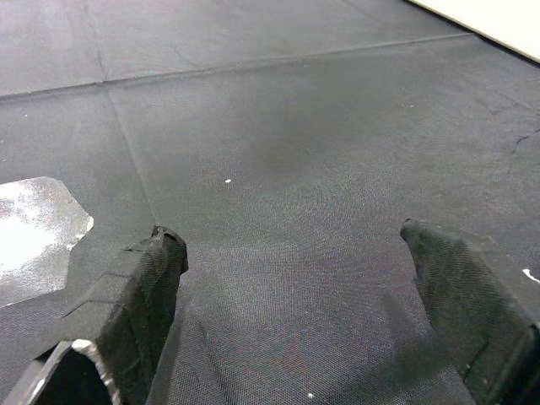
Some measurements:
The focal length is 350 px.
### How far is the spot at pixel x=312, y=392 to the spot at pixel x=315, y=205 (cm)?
I get 7.9 cm.

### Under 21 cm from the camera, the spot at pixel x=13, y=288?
yep

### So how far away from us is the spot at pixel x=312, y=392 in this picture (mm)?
Its depth is about 106 mm.

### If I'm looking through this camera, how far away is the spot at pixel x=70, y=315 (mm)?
About 61 mm.

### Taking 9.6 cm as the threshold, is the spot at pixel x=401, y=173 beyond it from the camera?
yep

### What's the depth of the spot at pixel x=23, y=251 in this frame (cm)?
13.0 cm or so.

